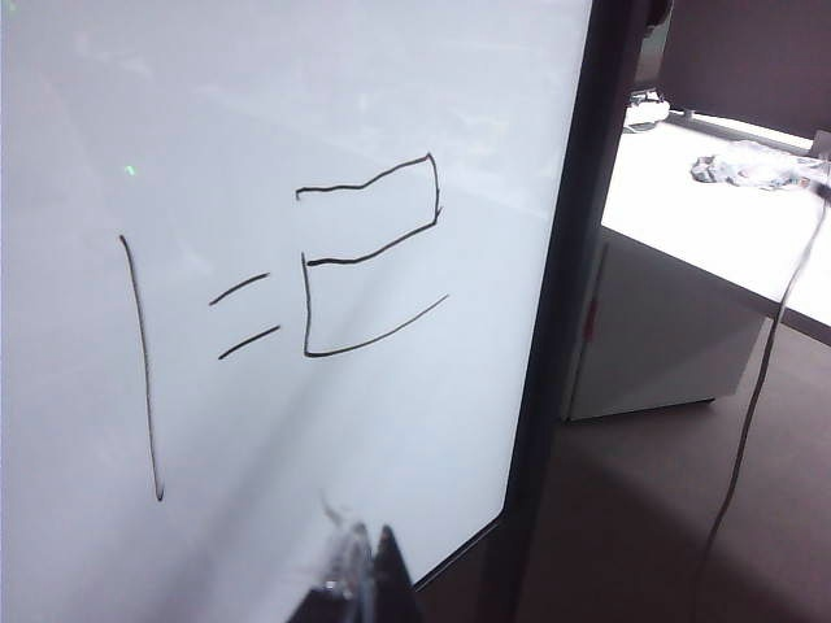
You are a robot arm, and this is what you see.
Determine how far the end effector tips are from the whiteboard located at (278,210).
17.5 centimeters
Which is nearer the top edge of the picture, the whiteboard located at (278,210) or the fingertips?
the whiteboard located at (278,210)
